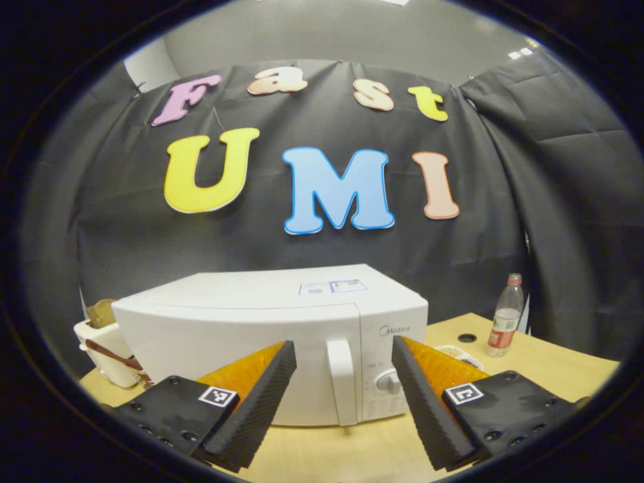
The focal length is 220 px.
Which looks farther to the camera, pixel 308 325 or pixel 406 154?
pixel 406 154

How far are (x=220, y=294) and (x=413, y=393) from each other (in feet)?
0.911

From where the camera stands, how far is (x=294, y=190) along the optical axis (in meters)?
0.661

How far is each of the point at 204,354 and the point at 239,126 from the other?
2.611 feet

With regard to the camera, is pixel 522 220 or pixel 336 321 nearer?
pixel 336 321

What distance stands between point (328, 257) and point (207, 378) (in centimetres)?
59.4

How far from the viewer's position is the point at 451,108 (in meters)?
0.786

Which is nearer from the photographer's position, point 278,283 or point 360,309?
point 360,309

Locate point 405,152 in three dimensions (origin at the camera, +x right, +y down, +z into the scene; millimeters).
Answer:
(318, -398, 725)

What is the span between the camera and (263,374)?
94 millimetres

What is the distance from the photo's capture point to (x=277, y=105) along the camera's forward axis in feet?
2.199

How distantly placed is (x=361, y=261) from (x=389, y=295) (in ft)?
1.424

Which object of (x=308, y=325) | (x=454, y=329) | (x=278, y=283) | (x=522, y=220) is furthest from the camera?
(x=522, y=220)

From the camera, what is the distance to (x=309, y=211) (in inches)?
26.11

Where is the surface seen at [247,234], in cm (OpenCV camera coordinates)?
(-23.5, -2.6, 64.4)

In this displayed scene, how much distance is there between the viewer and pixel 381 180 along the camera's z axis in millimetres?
686

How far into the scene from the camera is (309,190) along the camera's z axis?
26.20 inches

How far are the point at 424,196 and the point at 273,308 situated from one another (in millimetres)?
702

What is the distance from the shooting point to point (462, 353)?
1.207 feet

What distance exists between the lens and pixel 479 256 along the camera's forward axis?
66.7 centimetres

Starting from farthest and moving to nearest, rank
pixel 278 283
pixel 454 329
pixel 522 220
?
pixel 522 220
pixel 454 329
pixel 278 283

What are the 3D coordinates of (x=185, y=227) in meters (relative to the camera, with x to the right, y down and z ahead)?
(-0.449, -0.056, 0.599)

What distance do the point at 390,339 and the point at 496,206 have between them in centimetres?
88.1
